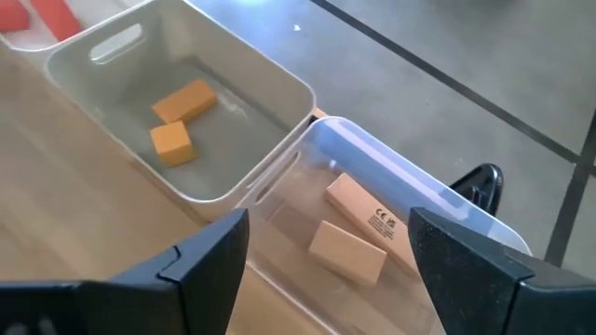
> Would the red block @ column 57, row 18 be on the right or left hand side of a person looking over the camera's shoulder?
Left.
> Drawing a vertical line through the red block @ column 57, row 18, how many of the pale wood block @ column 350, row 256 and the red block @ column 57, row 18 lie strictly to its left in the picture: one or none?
None.
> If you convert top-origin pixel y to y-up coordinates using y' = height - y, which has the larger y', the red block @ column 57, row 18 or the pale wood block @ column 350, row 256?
The red block.
